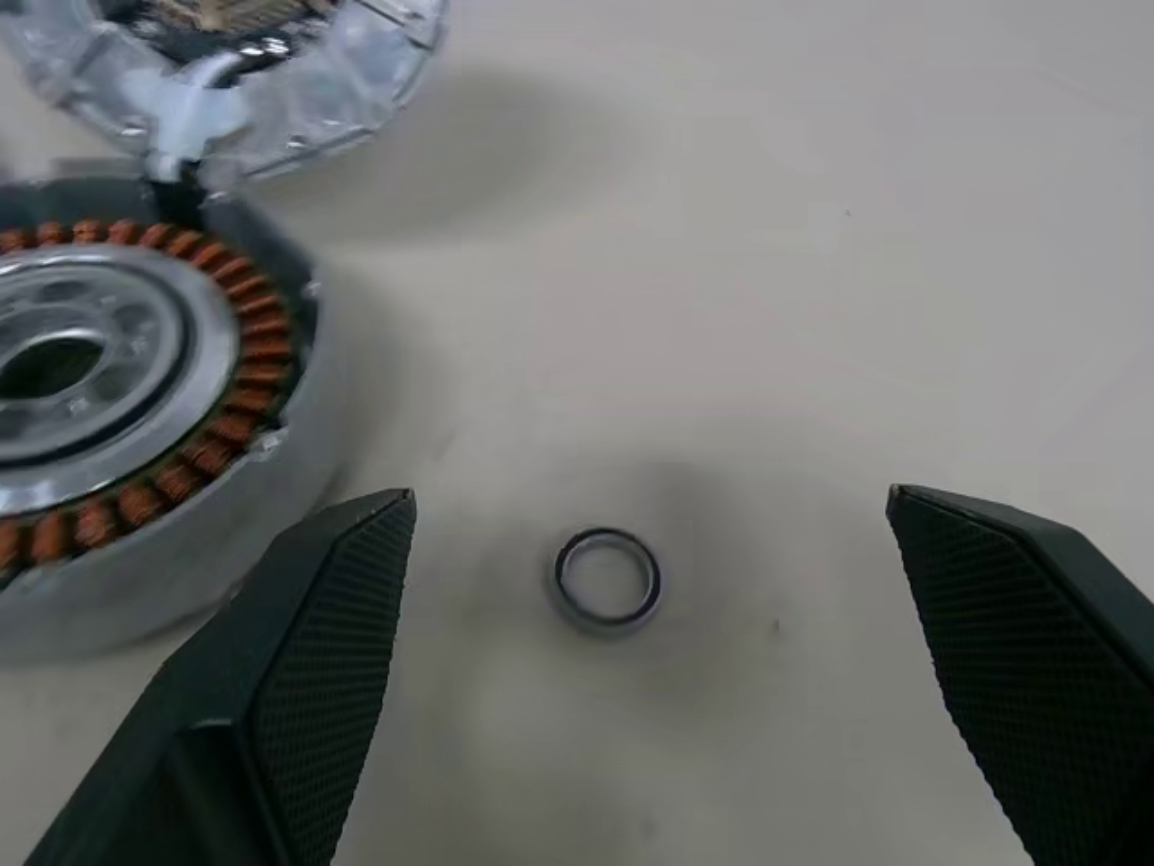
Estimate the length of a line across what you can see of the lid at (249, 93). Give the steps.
Actual span: about 7.1 cm
Endpoints: (42, 93), (410, 93)
Apparent span = 410 - 42 = 368 px
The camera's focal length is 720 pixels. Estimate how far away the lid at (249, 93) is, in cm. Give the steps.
Depth = focal length * actual span / apparent span = 720 * 7.1 / 368 = 13.9 cm
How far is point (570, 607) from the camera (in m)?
0.12
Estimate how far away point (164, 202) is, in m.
0.14
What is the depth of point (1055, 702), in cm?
6.8
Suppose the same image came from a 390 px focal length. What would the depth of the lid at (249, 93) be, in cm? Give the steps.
Depth = focal length * actual span / apparent span = 390 * 7.1 / 368 = 7.5 cm
